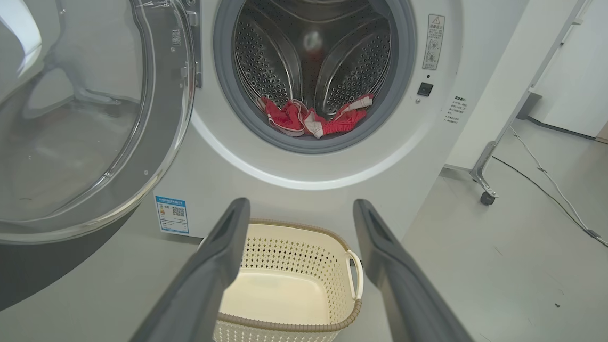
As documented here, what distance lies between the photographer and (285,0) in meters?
0.541

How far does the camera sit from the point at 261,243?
518 millimetres

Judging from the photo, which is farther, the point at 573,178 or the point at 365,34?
the point at 573,178

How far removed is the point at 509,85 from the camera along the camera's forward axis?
34.64 inches

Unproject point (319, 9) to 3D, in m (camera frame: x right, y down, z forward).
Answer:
(0.036, -0.362, 0.569)

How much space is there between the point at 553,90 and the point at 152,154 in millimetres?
3021

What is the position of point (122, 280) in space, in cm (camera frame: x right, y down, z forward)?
(-33.7, 20.4, 48.4)

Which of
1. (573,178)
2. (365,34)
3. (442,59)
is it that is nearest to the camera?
(442,59)

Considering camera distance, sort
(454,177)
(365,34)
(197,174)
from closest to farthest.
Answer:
(197,174) → (365,34) → (454,177)

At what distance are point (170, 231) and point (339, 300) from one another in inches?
14.69

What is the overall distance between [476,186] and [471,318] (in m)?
0.680

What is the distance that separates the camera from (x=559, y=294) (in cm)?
67.1

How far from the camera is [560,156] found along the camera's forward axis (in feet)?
5.388

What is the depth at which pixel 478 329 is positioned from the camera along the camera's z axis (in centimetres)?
54.6

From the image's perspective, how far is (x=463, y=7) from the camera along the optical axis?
12.82 inches

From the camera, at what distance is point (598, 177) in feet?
4.902

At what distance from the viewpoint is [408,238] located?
736 millimetres

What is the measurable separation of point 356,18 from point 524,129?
2.167m

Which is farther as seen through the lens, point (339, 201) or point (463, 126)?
point (339, 201)

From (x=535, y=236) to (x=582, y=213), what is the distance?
47.5cm

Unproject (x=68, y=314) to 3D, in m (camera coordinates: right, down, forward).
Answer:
(-0.387, 0.237, 0.418)

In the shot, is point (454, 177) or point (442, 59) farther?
point (454, 177)
